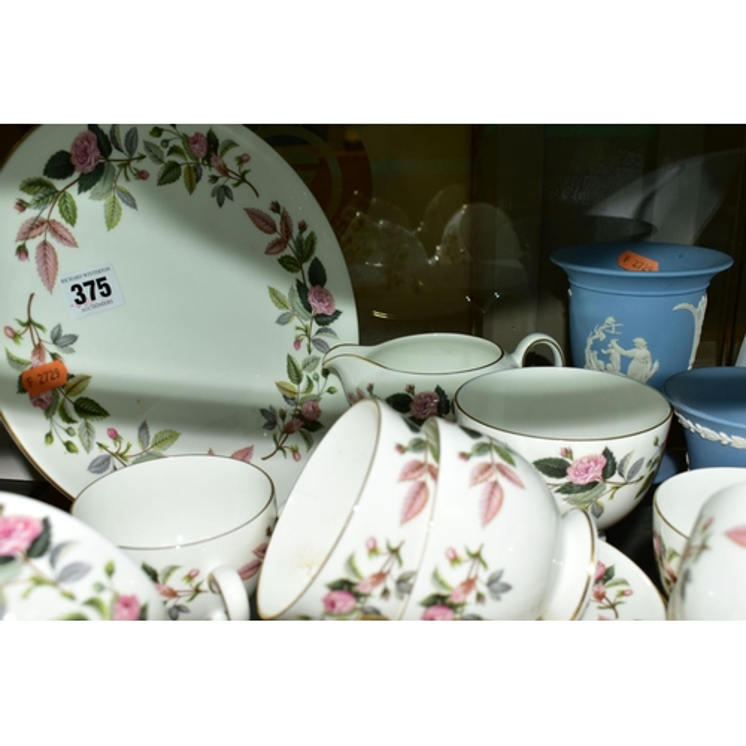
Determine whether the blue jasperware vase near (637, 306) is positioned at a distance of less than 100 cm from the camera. yep
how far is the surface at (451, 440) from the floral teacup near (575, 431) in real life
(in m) around 0.169 m
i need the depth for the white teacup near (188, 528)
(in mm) around 597 mm
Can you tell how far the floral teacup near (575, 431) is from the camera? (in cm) around 61.0 cm
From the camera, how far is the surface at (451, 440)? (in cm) around 45.7 cm
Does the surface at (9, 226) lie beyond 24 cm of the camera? yep
